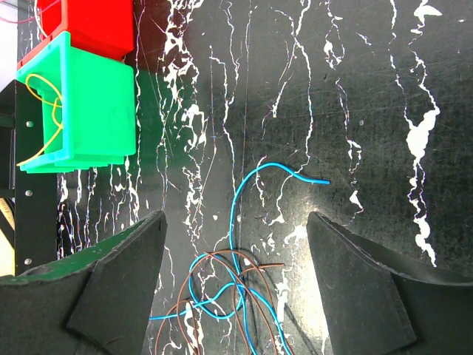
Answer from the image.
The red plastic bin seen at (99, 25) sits 275 millimetres from the gripper's fingertips.
